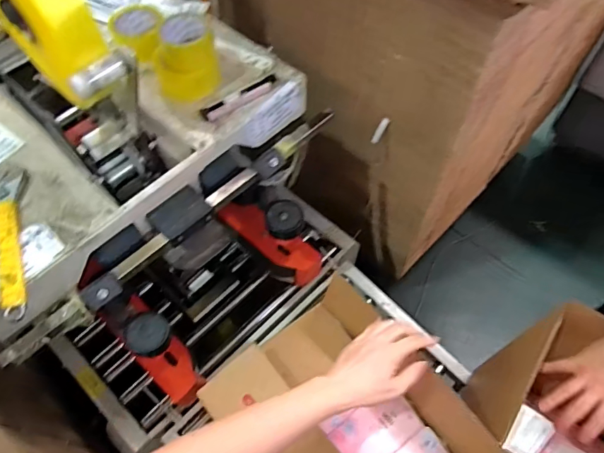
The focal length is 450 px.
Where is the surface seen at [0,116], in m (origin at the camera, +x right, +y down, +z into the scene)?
(-0.579, -0.208, 0.857)

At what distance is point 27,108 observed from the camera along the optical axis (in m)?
0.894

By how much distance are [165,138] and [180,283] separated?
0.383 m

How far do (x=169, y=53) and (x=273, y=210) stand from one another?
326mm

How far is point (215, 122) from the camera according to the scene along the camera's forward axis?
2.618 ft

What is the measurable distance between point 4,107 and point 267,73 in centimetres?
51.3

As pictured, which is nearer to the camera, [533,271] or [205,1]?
[205,1]

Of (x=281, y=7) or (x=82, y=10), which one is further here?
(x=281, y=7)

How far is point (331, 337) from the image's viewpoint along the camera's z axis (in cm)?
74.0

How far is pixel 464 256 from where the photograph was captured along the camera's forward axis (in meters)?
1.661

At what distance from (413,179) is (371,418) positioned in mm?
595

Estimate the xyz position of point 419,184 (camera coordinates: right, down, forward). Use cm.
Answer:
(27.5, -9.5, 109.0)

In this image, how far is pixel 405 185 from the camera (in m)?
1.123

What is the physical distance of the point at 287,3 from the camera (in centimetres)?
103.2

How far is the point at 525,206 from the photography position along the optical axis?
5.624 feet

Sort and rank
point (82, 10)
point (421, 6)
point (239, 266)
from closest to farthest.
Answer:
point (82, 10) < point (421, 6) < point (239, 266)

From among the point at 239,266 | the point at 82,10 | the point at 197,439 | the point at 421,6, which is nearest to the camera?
the point at 197,439

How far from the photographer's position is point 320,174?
4.607 ft

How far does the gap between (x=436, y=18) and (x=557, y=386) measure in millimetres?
616

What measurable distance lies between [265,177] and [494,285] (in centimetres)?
121.7

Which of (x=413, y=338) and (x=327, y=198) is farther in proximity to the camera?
(x=327, y=198)

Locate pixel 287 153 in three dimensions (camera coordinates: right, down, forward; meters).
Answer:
(-0.028, -0.129, 0.826)

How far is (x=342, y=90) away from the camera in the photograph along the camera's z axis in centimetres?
106.4
